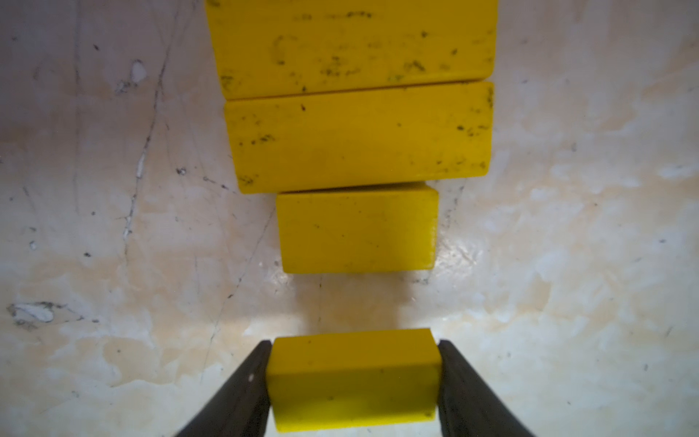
Q1. Who's farther from the camera here, the spot at 551,119 or the spot at 472,20?
A1. spot at 551,119

Q2. Who's farther from the camera here, the spot at 262,62 or the spot at 542,323?
A2. spot at 542,323

Q3. Guess how far the small yellow block @ 351,381 is from the lens. I need it in inches. Digits only.
A3. 3.2

Q4. What's the depth to the spot at 216,83, in inches? Digits only.
A4. 3.6

Q5. Roughly how far is the spot at 542,323 from the small yellow block @ 351,381 in the actual scene, in inches? Digits only.
A5. 4.0

Q6. Can you tell how far the spot at 144,132 is from the camera, in inches? Digits only.
A6. 3.8

Q7. Tell me the distance from the camera to the spot at 293,82. I need it in inches. Digits only.
A7. 3.1

